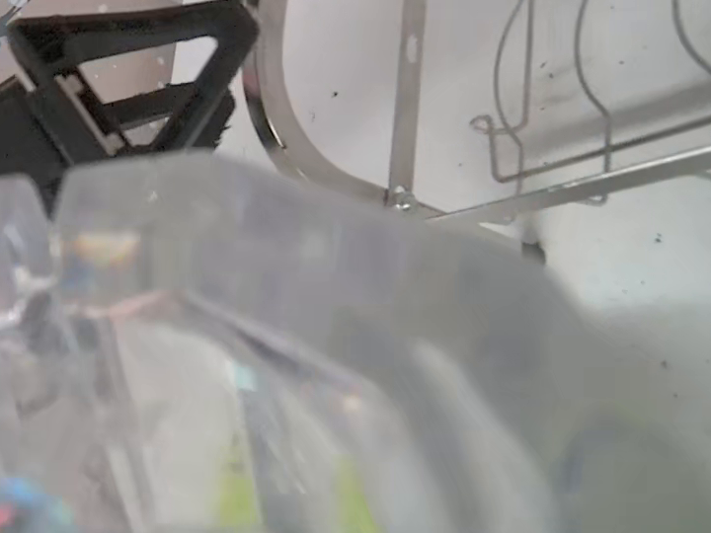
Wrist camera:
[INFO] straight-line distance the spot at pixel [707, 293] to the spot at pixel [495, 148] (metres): 0.118
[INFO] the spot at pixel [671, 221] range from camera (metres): 0.281
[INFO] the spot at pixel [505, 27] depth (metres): 0.359
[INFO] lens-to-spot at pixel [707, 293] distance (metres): 0.267
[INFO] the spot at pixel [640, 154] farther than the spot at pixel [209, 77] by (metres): 0.085
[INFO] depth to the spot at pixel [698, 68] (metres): 0.285
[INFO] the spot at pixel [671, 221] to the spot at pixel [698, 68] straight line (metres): 0.055
